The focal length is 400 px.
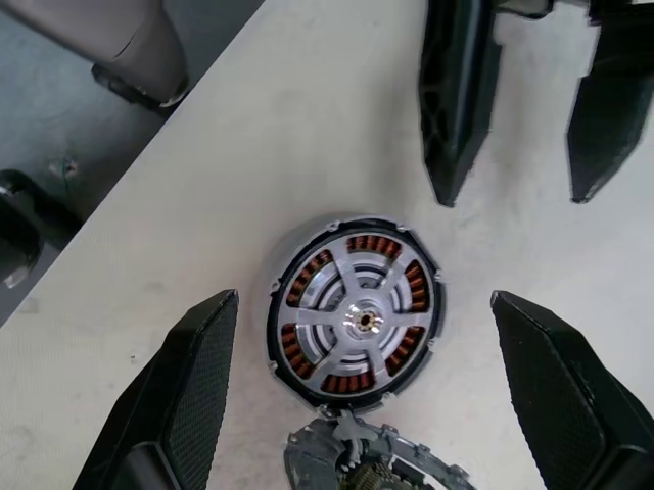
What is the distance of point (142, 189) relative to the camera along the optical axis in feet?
0.533

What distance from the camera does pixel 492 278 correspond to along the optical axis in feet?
0.831

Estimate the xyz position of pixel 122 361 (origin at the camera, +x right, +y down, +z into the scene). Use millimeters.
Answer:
(-83, 49, 167)

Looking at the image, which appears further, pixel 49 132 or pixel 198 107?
pixel 49 132

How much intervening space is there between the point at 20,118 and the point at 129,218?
84.2 centimetres

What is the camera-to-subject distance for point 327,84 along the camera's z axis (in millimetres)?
191

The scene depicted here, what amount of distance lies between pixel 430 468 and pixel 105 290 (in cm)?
13.9

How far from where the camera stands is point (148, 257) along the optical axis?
16.6 cm

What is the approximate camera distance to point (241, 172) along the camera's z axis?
0.585 ft

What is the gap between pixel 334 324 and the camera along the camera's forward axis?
6.75 inches

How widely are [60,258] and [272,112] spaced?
10.4cm

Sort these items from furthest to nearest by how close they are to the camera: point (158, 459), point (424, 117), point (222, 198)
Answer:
point (222, 198), point (424, 117), point (158, 459)

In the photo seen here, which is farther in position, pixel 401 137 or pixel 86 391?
pixel 401 137

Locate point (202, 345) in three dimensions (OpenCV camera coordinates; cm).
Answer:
(-2.4, 2.0, 7.9)

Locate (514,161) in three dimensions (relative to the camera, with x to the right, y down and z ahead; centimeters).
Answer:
(11.6, -5.0, 24.7)

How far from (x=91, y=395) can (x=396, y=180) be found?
0.170 metres

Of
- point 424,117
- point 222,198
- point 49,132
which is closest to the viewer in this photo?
point 424,117

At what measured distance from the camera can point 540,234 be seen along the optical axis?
268 mm

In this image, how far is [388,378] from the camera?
179 millimetres

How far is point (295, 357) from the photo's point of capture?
0.169 meters

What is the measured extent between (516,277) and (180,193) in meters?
0.211

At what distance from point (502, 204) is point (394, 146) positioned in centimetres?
8.7

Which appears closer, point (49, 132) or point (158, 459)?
point (158, 459)
